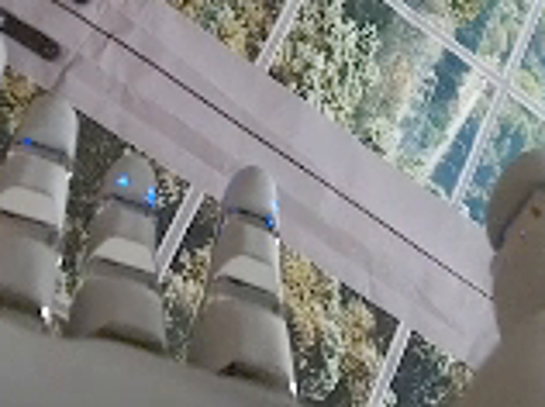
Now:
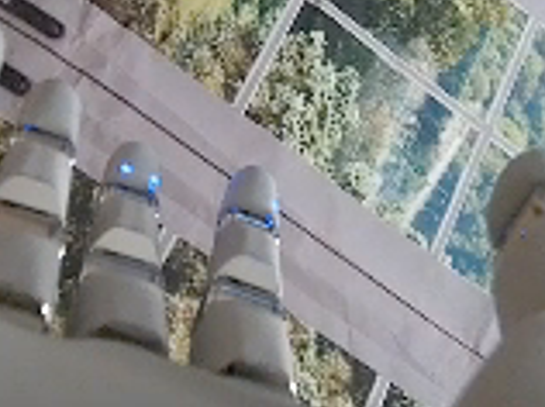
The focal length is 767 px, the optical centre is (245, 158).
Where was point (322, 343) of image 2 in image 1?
[344, 292]
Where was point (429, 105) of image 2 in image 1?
[447, 59]
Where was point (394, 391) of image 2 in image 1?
[416, 338]
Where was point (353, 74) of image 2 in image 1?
[373, 31]
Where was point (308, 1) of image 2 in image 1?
out of view
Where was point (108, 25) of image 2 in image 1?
out of view
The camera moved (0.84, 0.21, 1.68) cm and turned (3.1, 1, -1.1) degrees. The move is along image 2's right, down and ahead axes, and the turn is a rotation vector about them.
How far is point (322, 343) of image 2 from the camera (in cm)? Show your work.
In image 1: (344, 292)
Lens distortion: small, but non-square pixels can throw off triangulation
Estimated depth ≈ 57.5 cm
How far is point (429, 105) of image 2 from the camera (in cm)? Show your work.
In image 1: (447, 59)
Lens distortion: small, but non-square pixels can throw off triangulation
Estimated depth ≈ 64.4 cm
